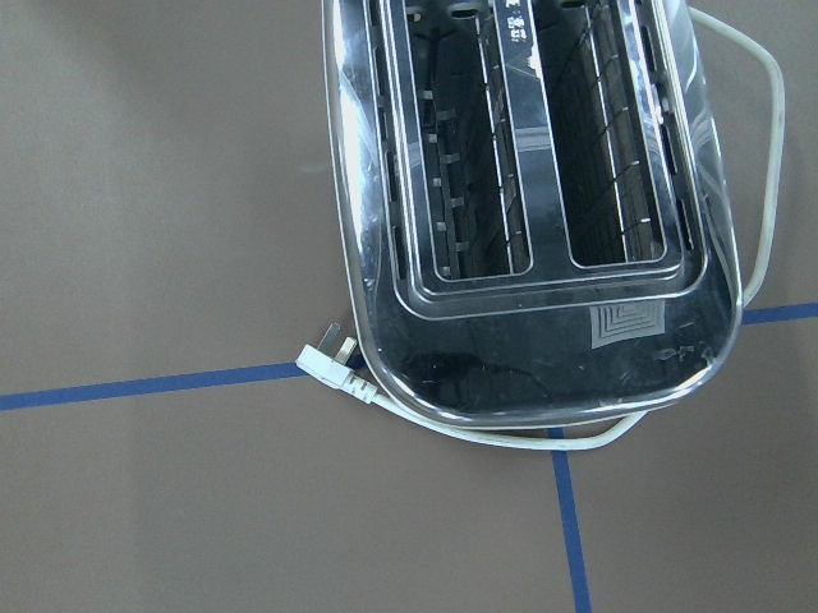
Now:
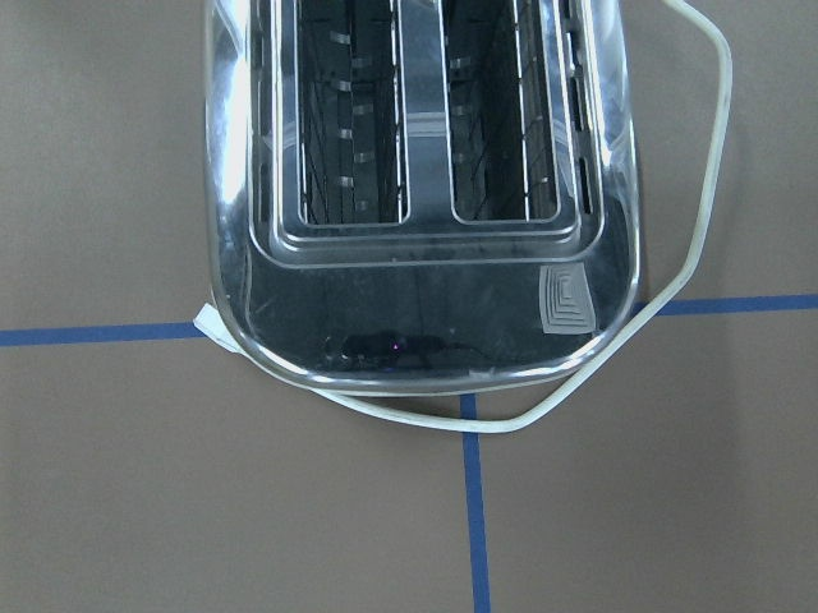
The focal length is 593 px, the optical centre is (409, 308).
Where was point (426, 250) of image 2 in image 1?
[547, 295]
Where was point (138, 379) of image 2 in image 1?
[246, 419]
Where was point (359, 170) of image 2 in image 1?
[452, 215]
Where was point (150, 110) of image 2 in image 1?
[236, 168]
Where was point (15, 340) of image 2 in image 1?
[131, 390]
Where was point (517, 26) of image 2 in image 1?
[598, 77]
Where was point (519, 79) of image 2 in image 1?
[606, 126]
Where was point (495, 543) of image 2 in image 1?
[591, 554]
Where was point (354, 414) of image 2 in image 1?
[448, 439]
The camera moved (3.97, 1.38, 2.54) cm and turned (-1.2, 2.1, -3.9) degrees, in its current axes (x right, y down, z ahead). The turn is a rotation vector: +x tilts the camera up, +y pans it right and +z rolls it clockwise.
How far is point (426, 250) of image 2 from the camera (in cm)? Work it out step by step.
In image 1: (547, 295)
Lens distortion: small
Without the rotation = (547, 295) rotated by (1.2, -2.1, 3.9) degrees = (525, 291)
Disparity in x = 525 - 426 = 99 px
Pixels from centre = 525 - 409 = 116 px
Depth = (focal length · move right - pixels from centre · move ahead) / disparity = (593 · 3.97 - 116 · 2.54) / 99 = (2354.21 - 294.64) / 99 = 2059.57 / 99 = 20.8 cm
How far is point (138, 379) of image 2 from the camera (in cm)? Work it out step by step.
In image 1: (246, 419)
Lens distortion: small
Without the rotation = (246, 419) rotated by (1.2, -2.1, 3.9) degrees = (216, 395)
Disparity in x = 216 - 138 = 78 px
Pixels from centre = 216 - 409 = -193 px
Depth = (focal length · move right - pixels from centre · move ahead) / disparity = (593 · 3.97 - (-193) · 2.54) / 78 = (2354.21 - (-490.22)) / 78 = 2844.43 / 78 = 36.5 cm
